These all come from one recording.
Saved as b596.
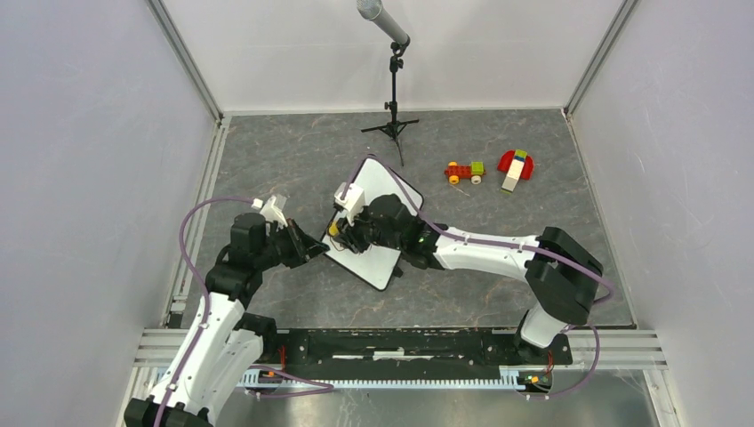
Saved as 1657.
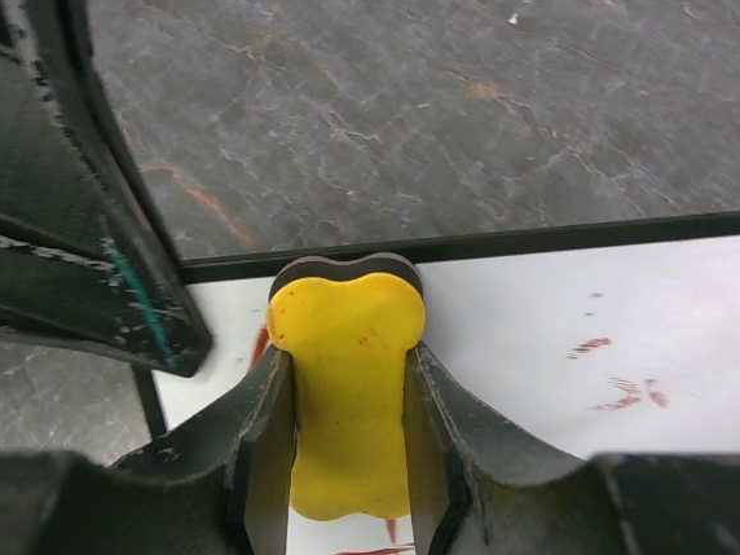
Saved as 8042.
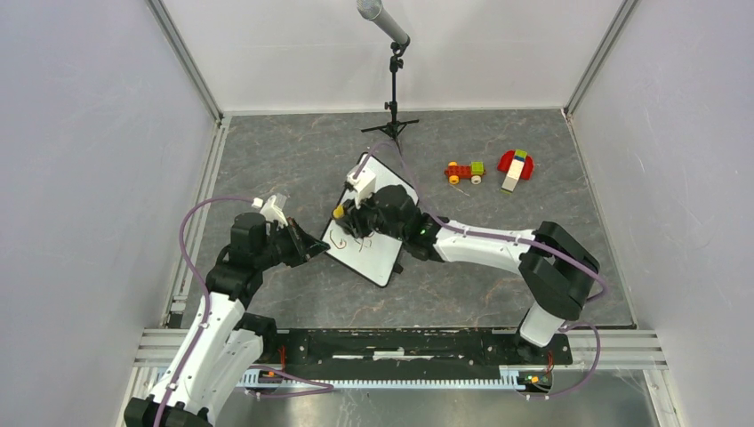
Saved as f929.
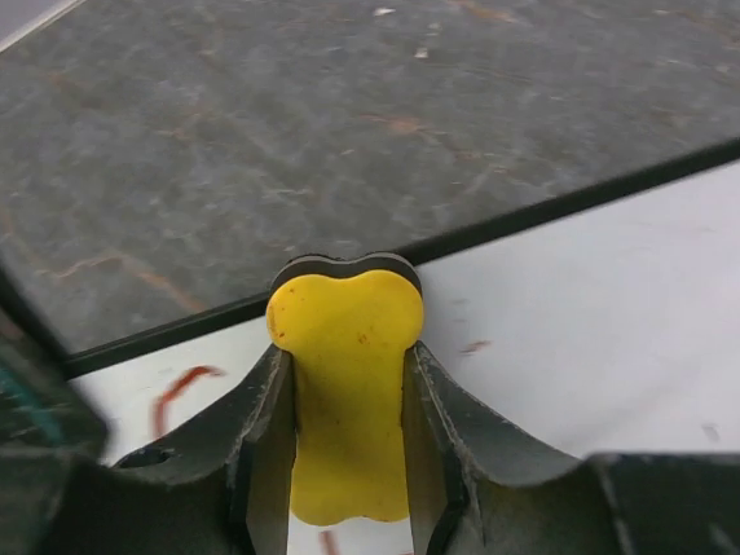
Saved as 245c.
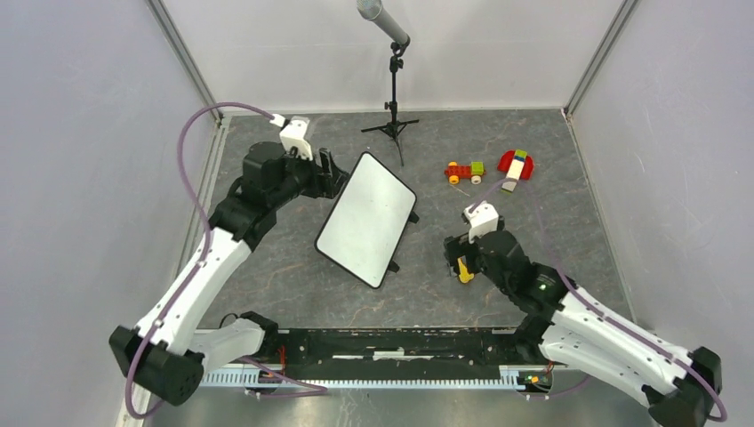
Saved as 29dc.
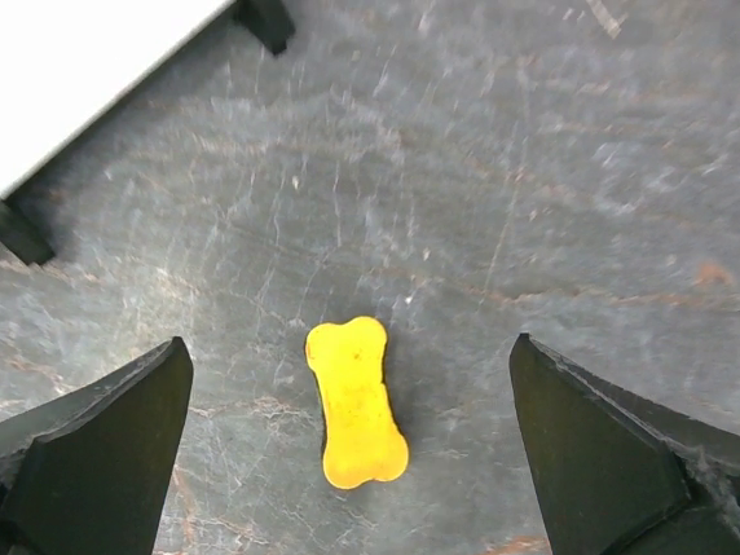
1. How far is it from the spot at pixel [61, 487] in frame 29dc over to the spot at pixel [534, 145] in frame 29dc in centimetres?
26.1
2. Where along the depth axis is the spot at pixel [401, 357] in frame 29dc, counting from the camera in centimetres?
26.5
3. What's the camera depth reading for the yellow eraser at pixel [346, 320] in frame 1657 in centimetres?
13.0
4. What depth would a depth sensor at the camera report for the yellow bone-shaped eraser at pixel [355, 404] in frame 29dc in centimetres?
24.2
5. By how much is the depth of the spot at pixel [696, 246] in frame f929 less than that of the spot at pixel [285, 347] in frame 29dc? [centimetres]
11.0
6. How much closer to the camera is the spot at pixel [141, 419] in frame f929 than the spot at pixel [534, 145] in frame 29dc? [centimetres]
13.4
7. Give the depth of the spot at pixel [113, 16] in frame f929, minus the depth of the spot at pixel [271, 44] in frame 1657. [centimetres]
6.5
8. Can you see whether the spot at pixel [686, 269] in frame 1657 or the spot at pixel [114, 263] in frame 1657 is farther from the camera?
spot at pixel [686, 269] in frame 1657
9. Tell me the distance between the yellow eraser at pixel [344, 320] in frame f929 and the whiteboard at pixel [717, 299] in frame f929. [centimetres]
10.8
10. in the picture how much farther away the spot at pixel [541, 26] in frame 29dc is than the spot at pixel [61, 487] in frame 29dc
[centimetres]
21.4
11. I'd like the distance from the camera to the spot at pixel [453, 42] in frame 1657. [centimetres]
35.3
